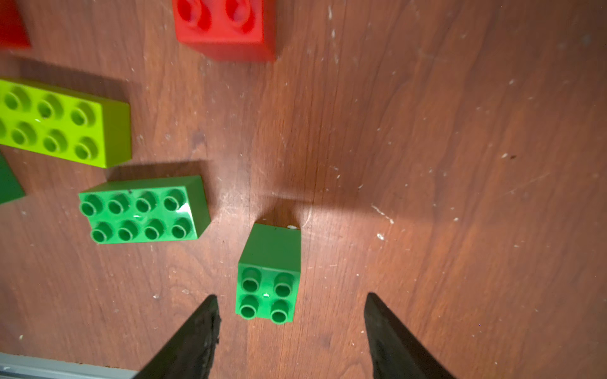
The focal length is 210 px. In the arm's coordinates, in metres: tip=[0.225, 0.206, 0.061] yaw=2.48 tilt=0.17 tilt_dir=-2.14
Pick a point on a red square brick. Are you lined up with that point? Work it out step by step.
Red square brick: at (226, 29)
Spot straight below the gripper: (295, 288)
Offset right in the picture ≈ -0.025 m
Offset up in the picture ≈ 0.104 m
Picture right, in the arm's axes = (cos(yaw), sin(yaw)) = (cos(2.48), sin(2.48)) = (-0.789, 0.614)
Picture up, in the arm's axes = (-sin(yaw), cos(yaw)) = (-0.614, -0.789)
Move = offset right · picture right + offset up · picture up = -0.025 · (-0.789, 0.614) + 0.104 · (-0.614, -0.789) = (-0.044, -0.097) m
New position = tip + move = (0.225, 0.206) + (-0.044, -0.097) = (0.181, 0.109) m
Length of the move = √((-0.044)² + (-0.097)²) = 0.107 m
Lined up (within 0.02 m)? 0.107 ≥ 0.02, so no
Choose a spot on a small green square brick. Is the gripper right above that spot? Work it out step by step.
Small green square brick: at (269, 272)
Spot straight below the gripper: (295, 288)
Offset right in the picture ≈ -0.014 m
Offset up in the picture ≈ 0.006 m
Picture right, in the arm's axes = (cos(yaw), sin(yaw)) = (cos(2.48), sin(2.48)) = (-0.789, 0.614)
Picture up, in the arm's axes = (-sin(yaw), cos(yaw)) = (-0.614, -0.789)
Move = offset right · picture right + offset up · picture up = -0.014 · (-0.789, 0.614) + 0.006 · (-0.614, -0.789) = (0.007, -0.013) m
New position = tip + move = (0.225, 0.206) + (0.007, -0.013) = (0.232, 0.193) m
Length of the move = √(0.007² + (-0.013)²) = 0.015 m
Lined up (within 0.02 m)? 0.015 < 0.02, so yes
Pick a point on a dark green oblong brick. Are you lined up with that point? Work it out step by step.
Dark green oblong brick: at (144, 210)
Spot straight below the gripper: (295, 288)
Offset right in the picture ≈ -0.084 m
Offset up in the picture ≈ 0.030 m
Picture right, in the arm's axes = (cos(yaw), sin(yaw)) = (cos(2.48), sin(2.48)) = (-0.789, 0.614)
Picture up, in the arm's axes = (-sin(yaw), cos(yaw)) = (-0.614, -0.789)
Move = offset right · picture right + offset up · picture up = -0.084 · (-0.789, 0.614) + 0.030 · (-0.614, -0.789) = (0.048, -0.075) m
New position = tip + move = (0.225, 0.206) + (0.048, -0.075) = (0.273, 0.131) m
Length of the move = √(0.048² + (-0.075)²) = 0.089 m
Lined up (within 0.02 m)? 0.089 ≥ 0.02, so no
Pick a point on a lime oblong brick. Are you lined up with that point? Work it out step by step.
Lime oblong brick: at (62, 120)
Spot straight below the gripper: (295, 288)
Offset right in the picture ≈ -0.118 m
Offset up in the picture ≈ 0.074 m
Picture right, in the arm's axes = (cos(yaw), sin(yaw)) = (cos(2.48), sin(2.48)) = (-0.789, 0.614)
Picture up, in the arm's axes = (-sin(yaw), cos(yaw)) = (-0.614, -0.789)
Move = offset right · picture right + offset up · picture up = -0.118 · (-0.789, 0.614) + 0.074 · (-0.614, -0.789) = (0.048, -0.131) m
New position = tip + move = (0.225, 0.206) + (0.048, -0.131) = (0.273, 0.075) m
Length of the move = √(0.048² + (-0.131)²) = 0.140 m
Lined up (within 0.02 m)? 0.140 ≥ 0.02, so no
